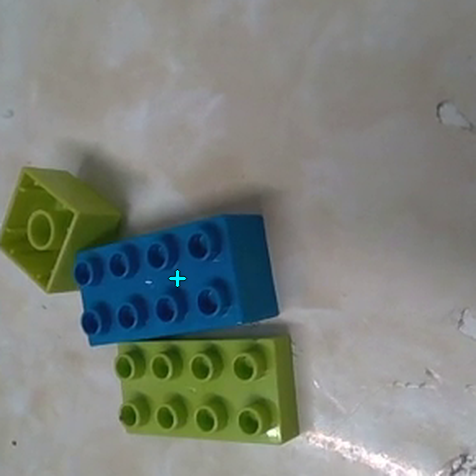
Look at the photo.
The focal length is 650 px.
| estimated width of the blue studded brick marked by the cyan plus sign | 31 mm |
